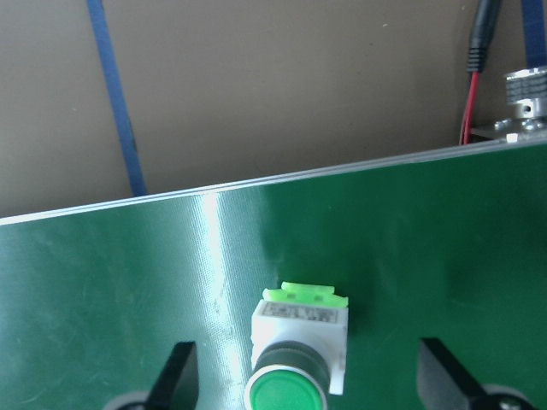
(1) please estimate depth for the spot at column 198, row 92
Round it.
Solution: 25 centimeters.
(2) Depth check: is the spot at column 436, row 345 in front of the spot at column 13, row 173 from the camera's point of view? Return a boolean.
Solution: True
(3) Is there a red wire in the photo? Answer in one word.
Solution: Yes
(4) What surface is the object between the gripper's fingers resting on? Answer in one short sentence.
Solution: It is on a smooth, shiny green surface.
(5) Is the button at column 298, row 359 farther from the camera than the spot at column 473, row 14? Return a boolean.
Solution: False
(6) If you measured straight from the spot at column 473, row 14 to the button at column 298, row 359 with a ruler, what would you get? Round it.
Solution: 20 centimeters.
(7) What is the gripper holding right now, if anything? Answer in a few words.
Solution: Nothing
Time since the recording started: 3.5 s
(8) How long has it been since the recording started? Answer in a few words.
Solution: 3.5 s
